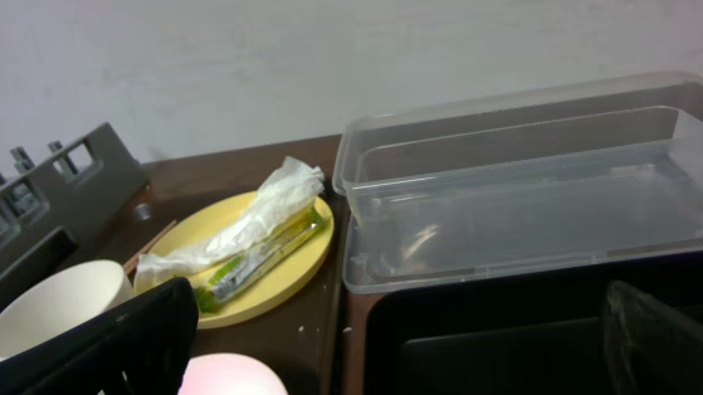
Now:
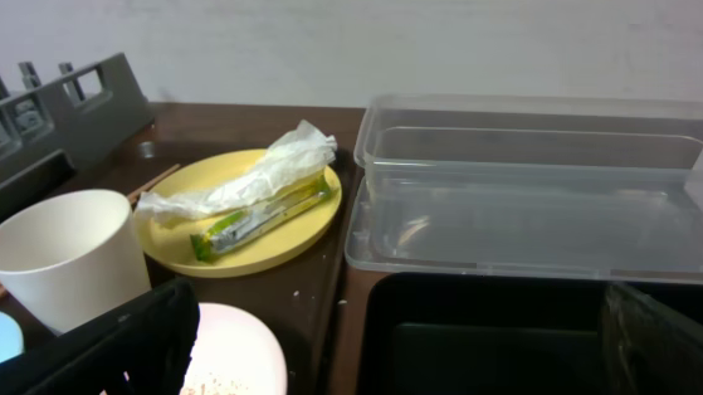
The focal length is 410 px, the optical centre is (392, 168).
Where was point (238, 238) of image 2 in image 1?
[238, 283]
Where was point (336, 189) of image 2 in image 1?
[328, 218]
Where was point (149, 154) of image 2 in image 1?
[145, 215]
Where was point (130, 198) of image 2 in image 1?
[129, 263]
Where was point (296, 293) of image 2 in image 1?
[301, 329]
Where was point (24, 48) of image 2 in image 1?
[19, 135]
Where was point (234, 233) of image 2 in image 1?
[233, 279]
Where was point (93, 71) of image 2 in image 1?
[81, 144]
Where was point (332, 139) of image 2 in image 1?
[318, 169]
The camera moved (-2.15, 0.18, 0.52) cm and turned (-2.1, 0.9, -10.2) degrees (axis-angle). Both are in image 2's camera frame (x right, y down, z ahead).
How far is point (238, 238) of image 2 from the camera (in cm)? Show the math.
Match in image 1: (238, 283)
Lens distortion: small
Corrected for the turn = (238, 283) rotated by (2.1, -0.9, 10.2) degrees = (215, 238)
Disparity in x = 215 - 238 = -23 px
Pixels from centre = 215 - 392 = -177 px
Depth = (focal length * move right - pixels from centre * move ahead) / disparity = (410 * (-2.15) - (-177) * 0.52) / (-23) = (-881.5 - (-92.04)) / (-23) = -789.46 / (-23) = 34.3 cm
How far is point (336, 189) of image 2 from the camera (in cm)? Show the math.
Match in image 1: (328, 218)
Lens distortion: small
Corrected for the turn = (328, 218) rotated by (2.1, -0.9, 10.2) degrees = (315, 190)
Disparity in x = 315 - 336 = -21 px
Pixels from centre = 315 - 392 = -77 px
Depth = (focal length * move right - pixels from centre * move ahead) / disparity = (410 * (-2.15) - (-77) * 0.52) / (-21) = (-881.5 - (-40.04)) / (-21) = -841.46 / (-21) = 40.1 cm
